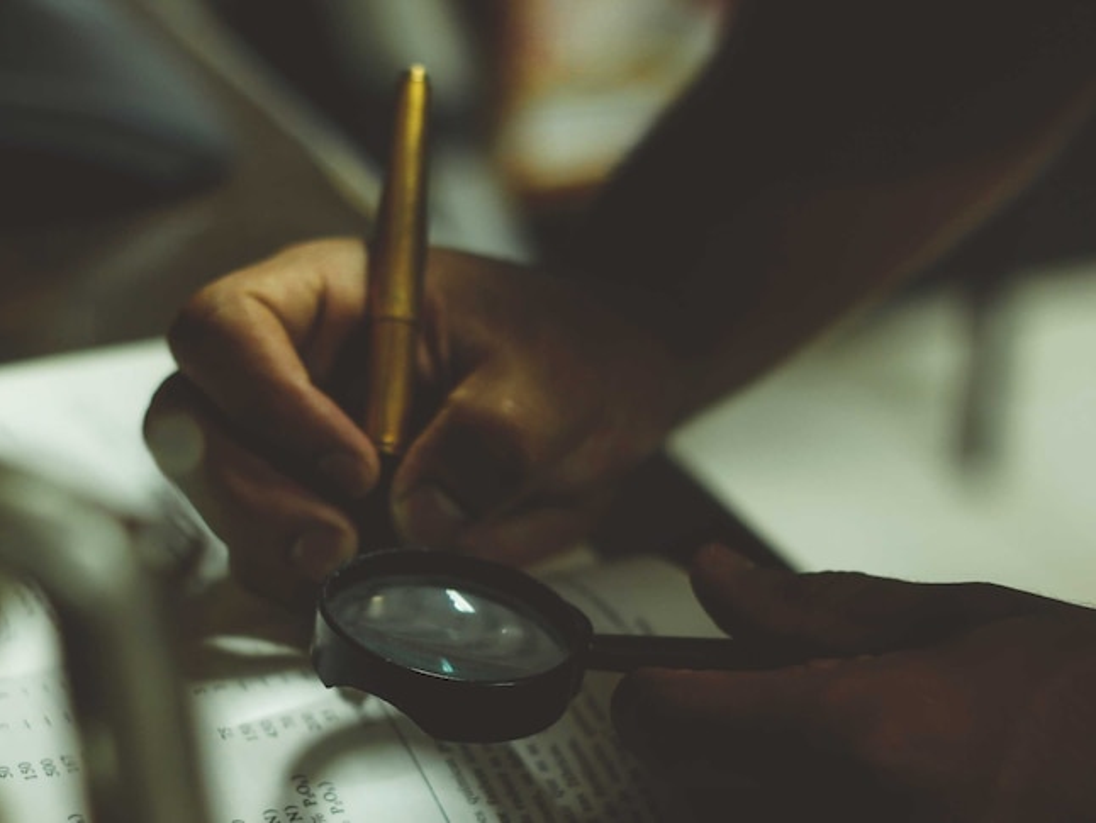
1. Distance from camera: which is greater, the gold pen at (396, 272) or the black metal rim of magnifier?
The gold pen is more distant.
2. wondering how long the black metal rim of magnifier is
Estimated 59 millimetres.
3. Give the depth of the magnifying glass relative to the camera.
442 millimetres from the camera.
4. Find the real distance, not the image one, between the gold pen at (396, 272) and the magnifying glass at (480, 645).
I'd say 105 millimetres.
